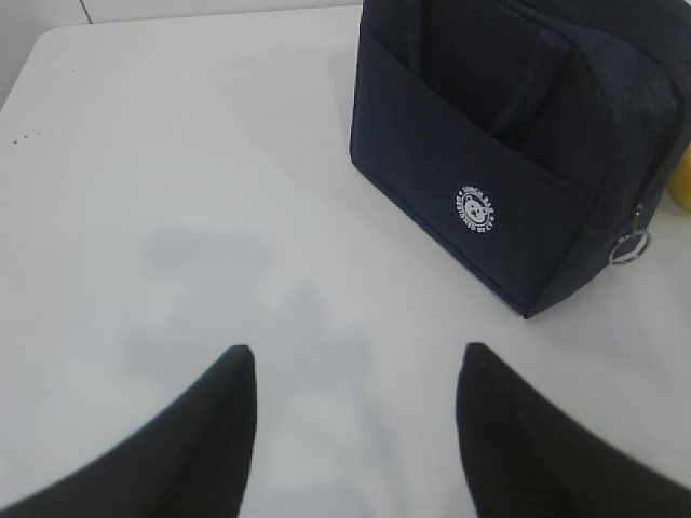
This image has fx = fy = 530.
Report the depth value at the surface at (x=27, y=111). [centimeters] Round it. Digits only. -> 54
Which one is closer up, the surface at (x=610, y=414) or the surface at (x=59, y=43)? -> surface at (x=610, y=414)
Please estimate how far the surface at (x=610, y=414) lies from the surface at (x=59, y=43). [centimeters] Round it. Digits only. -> 66
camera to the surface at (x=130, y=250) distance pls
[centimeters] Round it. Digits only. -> 43
